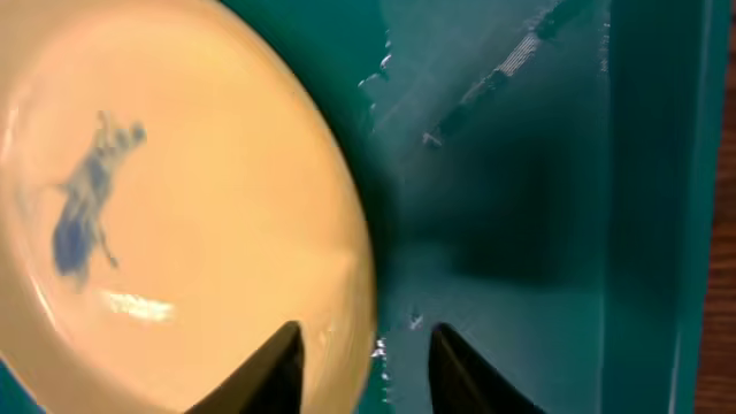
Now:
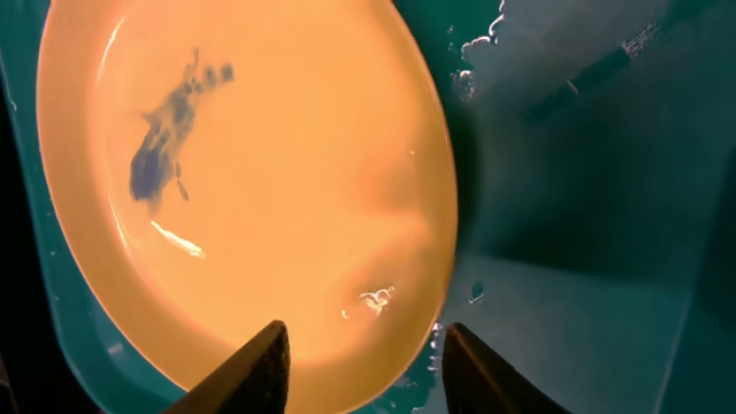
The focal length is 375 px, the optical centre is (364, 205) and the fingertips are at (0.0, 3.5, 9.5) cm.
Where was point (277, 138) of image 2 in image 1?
[199, 191]
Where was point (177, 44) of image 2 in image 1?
[82, 110]
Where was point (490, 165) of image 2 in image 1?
[404, 188]
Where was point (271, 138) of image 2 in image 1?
[193, 192]
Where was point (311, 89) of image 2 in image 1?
[223, 140]
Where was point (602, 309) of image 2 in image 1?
[531, 313]
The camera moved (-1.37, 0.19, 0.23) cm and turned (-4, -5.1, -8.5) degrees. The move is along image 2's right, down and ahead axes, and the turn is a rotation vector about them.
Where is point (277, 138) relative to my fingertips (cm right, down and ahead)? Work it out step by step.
Same point in image 1: (199, 191)
Lens distortion: small
Without the rotation = (199, 191) rotated by (4, 5.1, 8.5) degrees = (242, 144)
Shift in x = 242 − 277 = -35 px
Pixels from centre = 242 − 364 = -122 px
Depth = (focal length × move right − pixels from centre × move ahead) / shift = (375 × (-1.37) − (-122) × 0.23) / (-35) = (-513.75 − (-28.06)) / (-35) = -485.69 / (-35) = 13.9 cm
Right of the camera = (x − centre x) × depth / focal length = (277 − 364) × 13.9 / 375 = -3.2 cm
Down from the camera = (y − centre y) × depth / focal length = (138 − 205) × 13.9 / 375 = -2.5 cm
Offset = (right, down, depth) − fingertips = (-3.2, -2.5, 13.9) − (0.0, 3.5, 9.5) = (-3.2, -6.0, 4.4) cm
Would the fingertips close on that exact spot? no
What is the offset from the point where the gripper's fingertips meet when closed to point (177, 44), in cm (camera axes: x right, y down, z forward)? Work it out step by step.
Same point in image 1: (82, 110)
Lens distortion: small
Without the rotation = (82, 110) rotated by (4, 5.1, 8.5) degrees = (143, 51)
Shift in x = 143 − 177 = -34 px
Pixels from centre = 143 − 364 = -221 px
Depth = (focal length × move right − pixels from centre × move ahead) / shift = (375 × (-1.37) − (-221) × 0.23) / (-34) = (-513.75 − (-50.83)) / (-34) = -462.92 / (-34) = 13.6 cm
Right of the camera = (x − centre x) × depth / focal length = (177 − 364) × 13.6 / 375 = -6.8 cm
Down from the camera = (y − centre y) × depth / focal length = (44 − 205) × 13.6 / 375 = -5.8 cm
Offset = (right, down, depth) − fingertips = (-6.8, -5.8, 13.6) − (0.0, 3.5, 9.5) = (-6.8, -9.3, 4.1) cm
Would the fingertips close on that exact spot? no
